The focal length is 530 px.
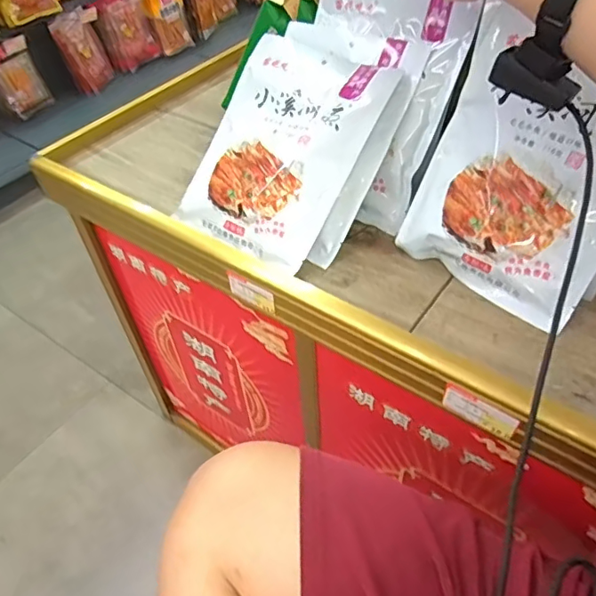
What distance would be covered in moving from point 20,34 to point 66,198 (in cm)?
137.2

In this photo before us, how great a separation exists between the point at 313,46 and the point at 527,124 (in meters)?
0.295

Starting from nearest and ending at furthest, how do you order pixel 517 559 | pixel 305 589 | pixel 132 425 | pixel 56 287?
1. pixel 305 589
2. pixel 517 559
3. pixel 132 425
4. pixel 56 287

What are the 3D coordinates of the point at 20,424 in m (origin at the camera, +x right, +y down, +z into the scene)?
(-0.674, 0.307, 1.288)

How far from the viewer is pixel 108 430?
49.92 inches

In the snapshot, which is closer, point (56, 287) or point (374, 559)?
point (374, 559)

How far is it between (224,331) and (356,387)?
0.827ft

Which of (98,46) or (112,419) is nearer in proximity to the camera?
(112,419)

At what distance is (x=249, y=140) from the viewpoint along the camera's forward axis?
649 mm

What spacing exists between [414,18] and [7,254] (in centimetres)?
153.1

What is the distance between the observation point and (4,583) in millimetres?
1041

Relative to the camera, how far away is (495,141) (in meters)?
0.545

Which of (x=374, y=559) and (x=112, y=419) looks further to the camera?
(x=112, y=419)

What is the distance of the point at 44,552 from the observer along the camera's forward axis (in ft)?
3.551

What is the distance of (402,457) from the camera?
2.252ft

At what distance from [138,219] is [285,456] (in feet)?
1.169

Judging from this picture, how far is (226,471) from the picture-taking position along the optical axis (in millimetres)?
456

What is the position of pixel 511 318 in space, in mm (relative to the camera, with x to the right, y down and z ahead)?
(223, 21, 556)

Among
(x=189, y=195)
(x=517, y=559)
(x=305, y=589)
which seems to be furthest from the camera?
(x=189, y=195)

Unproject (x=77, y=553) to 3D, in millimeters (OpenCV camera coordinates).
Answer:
(-445, 517, 1075)

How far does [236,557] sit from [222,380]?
0.526 meters

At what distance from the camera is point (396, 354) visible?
51.8 cm

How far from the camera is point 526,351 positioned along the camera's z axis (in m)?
0.518
